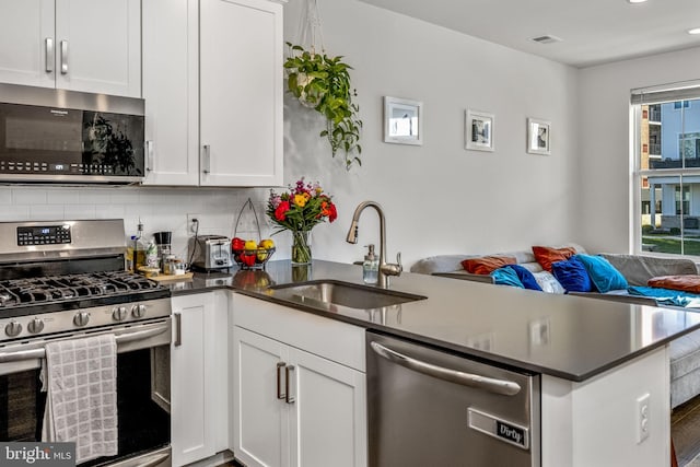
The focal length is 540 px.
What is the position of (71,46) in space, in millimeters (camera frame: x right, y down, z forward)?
(-1211, -814, 2340)

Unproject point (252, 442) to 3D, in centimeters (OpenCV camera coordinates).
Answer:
(-43, 92, 237)

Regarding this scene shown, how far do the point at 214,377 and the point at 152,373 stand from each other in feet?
1.08

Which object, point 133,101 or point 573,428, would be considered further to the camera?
point 133,101

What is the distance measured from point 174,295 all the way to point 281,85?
1.35 meters

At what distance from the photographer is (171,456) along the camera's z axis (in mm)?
2363

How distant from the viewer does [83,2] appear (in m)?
2.37

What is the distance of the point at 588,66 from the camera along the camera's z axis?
5773mm

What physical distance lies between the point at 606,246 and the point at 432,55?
116 inches

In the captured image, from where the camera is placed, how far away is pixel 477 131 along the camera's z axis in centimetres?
471

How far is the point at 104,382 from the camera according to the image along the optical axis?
2.10 metres

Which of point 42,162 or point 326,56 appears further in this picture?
point 326,56

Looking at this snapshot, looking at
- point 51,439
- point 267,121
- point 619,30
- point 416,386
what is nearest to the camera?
point 416,386

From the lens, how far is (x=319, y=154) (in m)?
3.60

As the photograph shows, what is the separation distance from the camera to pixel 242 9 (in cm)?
286

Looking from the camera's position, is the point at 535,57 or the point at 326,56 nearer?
the point at 326,56

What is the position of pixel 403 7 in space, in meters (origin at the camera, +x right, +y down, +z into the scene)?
(0.39, -1.65, 3.92)

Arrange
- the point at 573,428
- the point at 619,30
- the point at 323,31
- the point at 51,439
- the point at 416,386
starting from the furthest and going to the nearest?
the point at 619,30, the point at 323,31, the point at 51,439, the point at 416,386, the point at 573,428

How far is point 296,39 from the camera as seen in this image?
3.47 meters

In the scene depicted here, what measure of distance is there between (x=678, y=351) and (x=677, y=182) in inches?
120

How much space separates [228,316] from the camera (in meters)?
2.53

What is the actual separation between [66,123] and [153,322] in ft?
3.08

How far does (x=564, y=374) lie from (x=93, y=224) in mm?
2303
